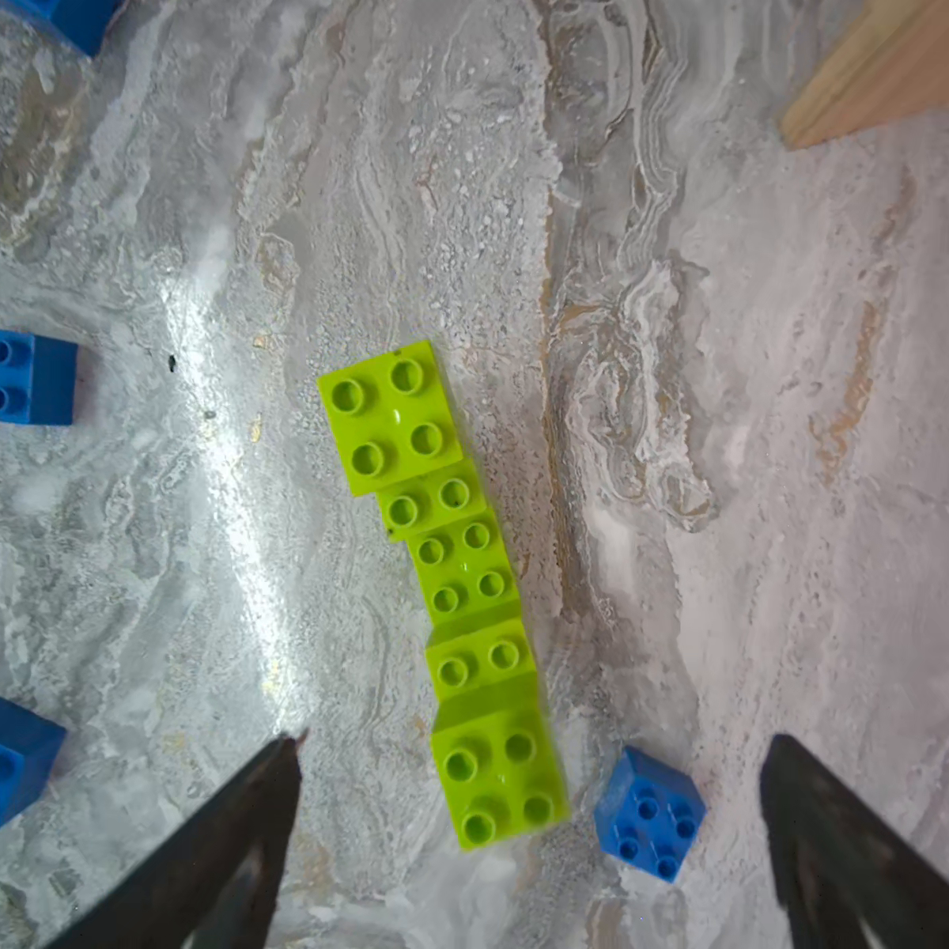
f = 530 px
**Should I tell a person facing the camera to turn to their left from the smaller blue brick at x=650, y=812 to find the lime-green lego at x=381, y=397?**
no

**Suppose the lime-green lego at x=381, y=397 and the smaller blue brick at x=650, y=812 switched positions. On which side of the lime-green lego at x=381, y=397 would the smaller blue brick at x=650, y=812 then be, right or left?**
left

